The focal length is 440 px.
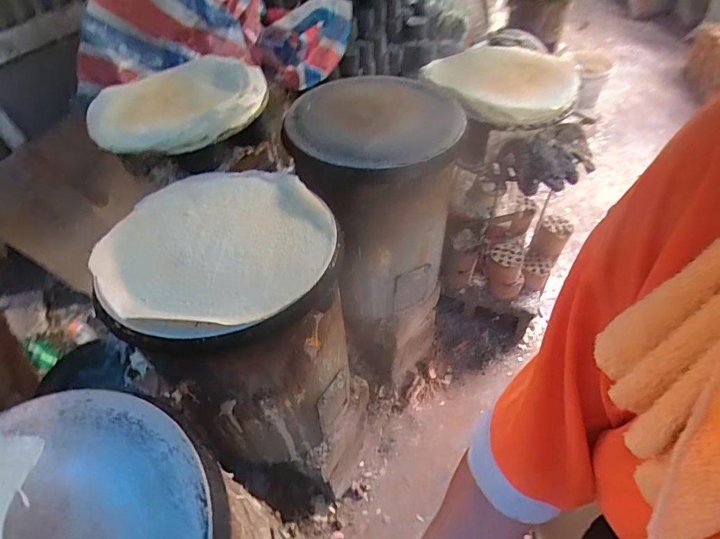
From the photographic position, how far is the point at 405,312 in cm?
117.6

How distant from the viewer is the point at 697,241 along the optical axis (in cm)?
19.8

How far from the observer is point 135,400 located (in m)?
0.521

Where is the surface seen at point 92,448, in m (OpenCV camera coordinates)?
(-0.299, 0.200, 0.488)

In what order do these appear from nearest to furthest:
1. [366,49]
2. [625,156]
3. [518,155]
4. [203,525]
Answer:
1. [203,525]
2. [518,155]
3. [366,49]
4. [625,156]

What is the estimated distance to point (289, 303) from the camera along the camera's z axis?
0.603m

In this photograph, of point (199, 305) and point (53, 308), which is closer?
point (199, 305)

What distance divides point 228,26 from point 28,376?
4.114 ft

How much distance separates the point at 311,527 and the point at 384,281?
67.7 cm

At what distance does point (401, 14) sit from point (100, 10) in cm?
102.6

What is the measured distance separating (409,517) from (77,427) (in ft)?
3.095

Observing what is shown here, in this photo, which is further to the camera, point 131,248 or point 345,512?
point 345,512

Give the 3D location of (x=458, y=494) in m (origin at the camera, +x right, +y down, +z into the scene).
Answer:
(0.084, 0.192, 0.373)

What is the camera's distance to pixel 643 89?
2069 mm

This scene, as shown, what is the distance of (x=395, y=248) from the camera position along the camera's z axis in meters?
0.986

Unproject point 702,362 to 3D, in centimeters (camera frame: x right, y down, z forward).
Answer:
(14.6, 4.0, 18.7)

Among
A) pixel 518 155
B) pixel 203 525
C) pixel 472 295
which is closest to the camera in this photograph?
pixel 203 525

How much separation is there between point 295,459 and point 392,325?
1.368ft

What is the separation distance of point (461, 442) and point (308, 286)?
905 millimetres

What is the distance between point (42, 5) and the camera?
4.814 feet

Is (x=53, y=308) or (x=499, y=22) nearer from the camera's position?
(x=53, y=308)

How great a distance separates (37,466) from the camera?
0.478 metres

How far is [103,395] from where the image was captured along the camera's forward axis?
1.725 ft
